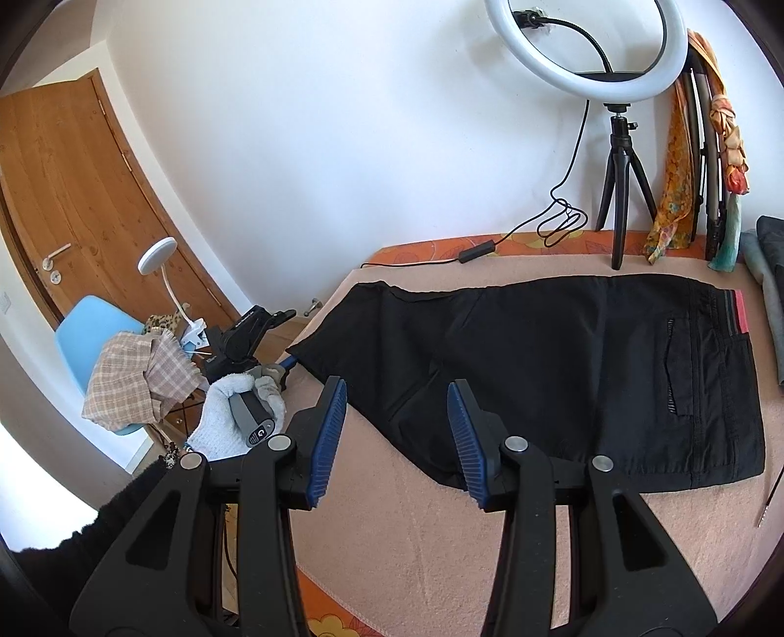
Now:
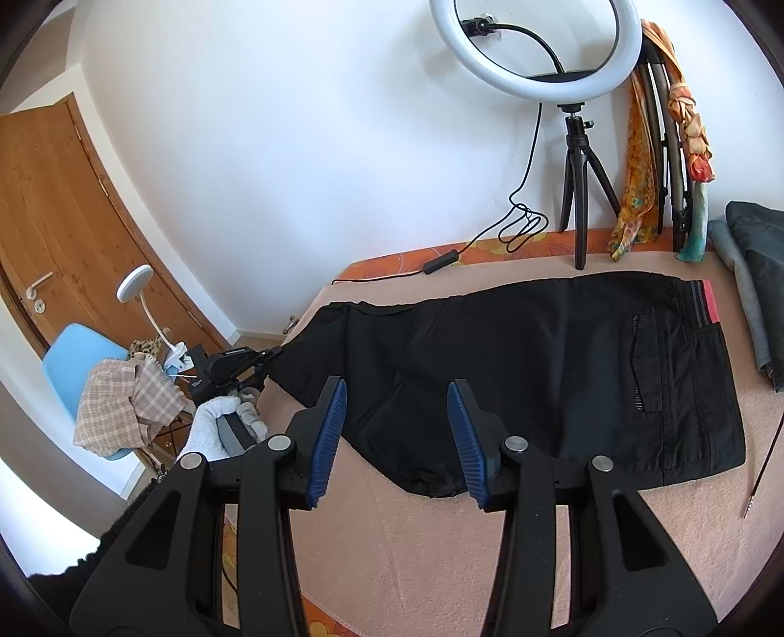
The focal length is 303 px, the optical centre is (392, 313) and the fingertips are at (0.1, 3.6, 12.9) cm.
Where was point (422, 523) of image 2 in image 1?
[452, 517]
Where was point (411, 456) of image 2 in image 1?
[446, 447]
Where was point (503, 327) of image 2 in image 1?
[542, 320]
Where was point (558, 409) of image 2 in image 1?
[596, 407]
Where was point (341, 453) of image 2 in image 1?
[369, 442]
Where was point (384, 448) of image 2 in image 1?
[417, 437]
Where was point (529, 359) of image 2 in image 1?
[568, 355]
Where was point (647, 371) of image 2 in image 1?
[680, 374]
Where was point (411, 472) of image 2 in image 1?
[445, 464]
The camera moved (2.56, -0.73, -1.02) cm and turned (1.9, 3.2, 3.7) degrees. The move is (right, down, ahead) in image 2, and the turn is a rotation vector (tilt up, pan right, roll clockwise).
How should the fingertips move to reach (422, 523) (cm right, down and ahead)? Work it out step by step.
In image 1: (452, 517)
Lens distortion: too large to triangulate
Depth by eye ≈ 21.9 cm
Right of the camera ≈ 2.6 cm
Down from the camera ≈ 18.6 cm
Offset = (right, down, depth) - fingertips = (2.6, 18.6, 21.9) - (0.1, 3.6, 12.9) = (2.5, 15.0, 9.0) cm
Between the fingers? no
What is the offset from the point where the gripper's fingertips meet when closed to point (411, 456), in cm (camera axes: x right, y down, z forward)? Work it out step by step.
In image 1: (446, 447)
Lens distortion: too large to triangulate
Depth by eye ≈ 26.6 cm
Right of the camera ≈ 1.8 cm
Down from the camera ≈ 13.8 cm
Offset = (right, down, depth) - fingertips = (1.8, 13.8, 26.6) - (0.1, 3.6, 12.9) = (1.7, 10.2, 13.7) cm
Between the fingers? no
